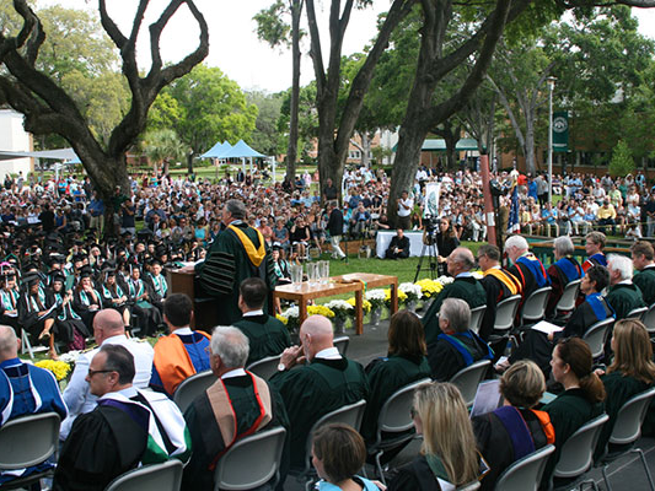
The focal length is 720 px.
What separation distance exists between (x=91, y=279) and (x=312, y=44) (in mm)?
12208

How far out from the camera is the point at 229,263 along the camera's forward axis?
7.50m

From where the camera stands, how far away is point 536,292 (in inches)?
317

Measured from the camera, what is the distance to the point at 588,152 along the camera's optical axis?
173ft

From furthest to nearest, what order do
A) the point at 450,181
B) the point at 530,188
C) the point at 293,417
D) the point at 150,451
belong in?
1. the point at 450,181
2. the point at 530,188
3. the point at 293,417
4. the point at 150,451

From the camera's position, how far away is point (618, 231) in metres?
23.3

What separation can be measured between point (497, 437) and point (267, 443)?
1.27m

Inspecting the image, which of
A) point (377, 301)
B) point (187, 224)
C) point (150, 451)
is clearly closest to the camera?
point (150, 451)

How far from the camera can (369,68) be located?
20.5 m

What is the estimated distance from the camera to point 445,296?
725 cm

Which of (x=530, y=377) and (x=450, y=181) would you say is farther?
(x=450, y=181)

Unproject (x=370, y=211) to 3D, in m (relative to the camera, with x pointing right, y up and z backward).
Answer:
(1.32, 1.04, -22.18)

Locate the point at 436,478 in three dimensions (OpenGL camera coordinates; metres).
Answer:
(0.50, -1.06, -3.29)

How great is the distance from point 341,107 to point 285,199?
30.5 m

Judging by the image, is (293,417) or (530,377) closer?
(530,377)

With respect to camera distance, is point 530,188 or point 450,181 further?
point 450,181

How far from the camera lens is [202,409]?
13.3 feet

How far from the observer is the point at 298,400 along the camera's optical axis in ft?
15.2

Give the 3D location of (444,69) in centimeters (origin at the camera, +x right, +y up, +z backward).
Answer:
(312, 471, -1920)

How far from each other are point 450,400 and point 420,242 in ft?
51.6

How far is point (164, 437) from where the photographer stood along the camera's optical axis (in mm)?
3784

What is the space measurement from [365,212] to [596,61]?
81.6 ft

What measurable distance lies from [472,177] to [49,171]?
159 ft
